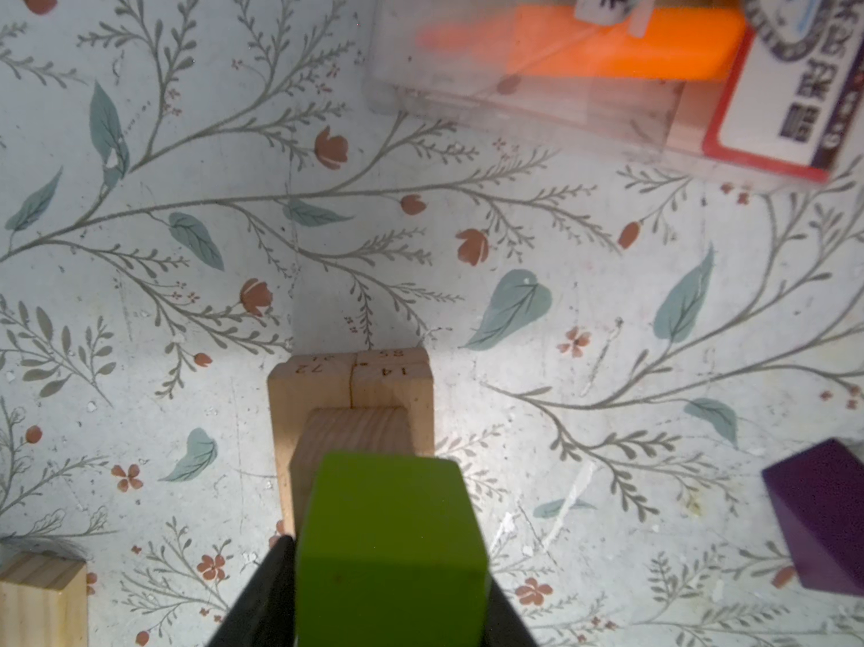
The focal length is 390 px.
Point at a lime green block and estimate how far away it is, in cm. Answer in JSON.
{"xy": [392, 585], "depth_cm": 6.0}
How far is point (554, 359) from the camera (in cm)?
14.1
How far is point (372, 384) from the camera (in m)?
0.114
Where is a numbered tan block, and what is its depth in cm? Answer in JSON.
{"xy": [39, 590], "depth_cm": 15.1}
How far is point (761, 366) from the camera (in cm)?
14.0
